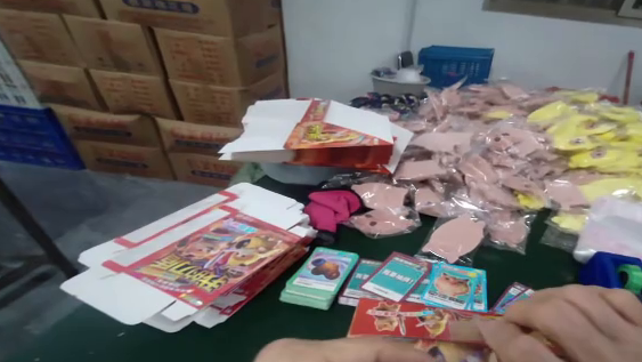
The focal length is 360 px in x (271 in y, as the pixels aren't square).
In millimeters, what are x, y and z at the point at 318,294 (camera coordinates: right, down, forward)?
(-2, 169, 400)

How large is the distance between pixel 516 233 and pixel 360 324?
408mm

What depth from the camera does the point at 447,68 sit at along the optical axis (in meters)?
1.450

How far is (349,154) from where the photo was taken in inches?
23.61

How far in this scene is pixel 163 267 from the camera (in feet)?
1.347

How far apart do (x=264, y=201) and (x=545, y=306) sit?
17.23 inches

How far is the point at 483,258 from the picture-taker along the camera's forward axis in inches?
19.65

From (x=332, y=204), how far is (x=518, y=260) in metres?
0.317

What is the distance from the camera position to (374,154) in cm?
59.9

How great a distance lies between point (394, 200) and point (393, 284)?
0.238 meters

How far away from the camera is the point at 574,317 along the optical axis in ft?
0.395

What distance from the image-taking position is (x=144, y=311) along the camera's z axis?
1.185 ft

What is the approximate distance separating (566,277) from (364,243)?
0.324 metres

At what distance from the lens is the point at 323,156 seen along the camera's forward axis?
60.2 centimetres

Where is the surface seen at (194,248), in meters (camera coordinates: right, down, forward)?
(-0.136, 0.102, 0.439)

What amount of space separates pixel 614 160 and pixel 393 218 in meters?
0.539

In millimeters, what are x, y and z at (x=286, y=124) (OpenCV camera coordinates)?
(-54, -130, 686)

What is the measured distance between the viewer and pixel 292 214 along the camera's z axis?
19.99 inches
